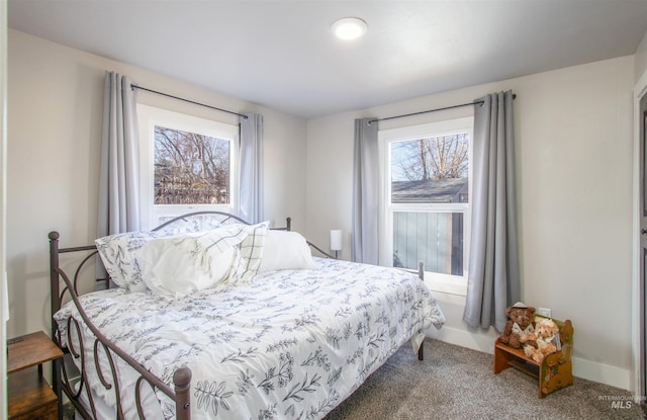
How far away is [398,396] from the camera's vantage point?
2.10 m

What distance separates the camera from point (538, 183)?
8.42ft

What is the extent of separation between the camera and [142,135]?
97.3 inches

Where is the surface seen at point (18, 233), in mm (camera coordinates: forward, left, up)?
(1889, 1904, -145)

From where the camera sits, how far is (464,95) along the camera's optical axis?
289cm

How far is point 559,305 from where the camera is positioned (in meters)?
2.48

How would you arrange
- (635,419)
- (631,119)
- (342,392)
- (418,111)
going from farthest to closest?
(418,111), (631,119), (635,419), (342,392)

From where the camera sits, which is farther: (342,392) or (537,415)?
(537,415)

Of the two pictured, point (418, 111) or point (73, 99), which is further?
point (418, 111)

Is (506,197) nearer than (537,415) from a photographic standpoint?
No

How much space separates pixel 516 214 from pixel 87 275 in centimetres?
341

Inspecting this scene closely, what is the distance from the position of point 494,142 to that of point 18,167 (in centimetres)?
351

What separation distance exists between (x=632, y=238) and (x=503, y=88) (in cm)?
152

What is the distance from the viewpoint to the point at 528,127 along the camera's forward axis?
2605mm

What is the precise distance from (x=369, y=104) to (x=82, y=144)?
2650mm

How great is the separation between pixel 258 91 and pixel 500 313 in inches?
118

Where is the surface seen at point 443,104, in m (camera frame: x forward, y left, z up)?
(3.02, -1.19, 1.05)

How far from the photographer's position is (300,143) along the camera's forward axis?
13.0 ft

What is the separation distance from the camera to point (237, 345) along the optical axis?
1237 mm

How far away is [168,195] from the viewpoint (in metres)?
2.66

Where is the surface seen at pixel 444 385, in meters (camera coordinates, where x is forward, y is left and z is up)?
(2.24, -0.90, -1.30)

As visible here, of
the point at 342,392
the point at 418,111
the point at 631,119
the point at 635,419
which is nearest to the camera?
the point at 342,392

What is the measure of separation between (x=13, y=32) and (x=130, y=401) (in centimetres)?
227
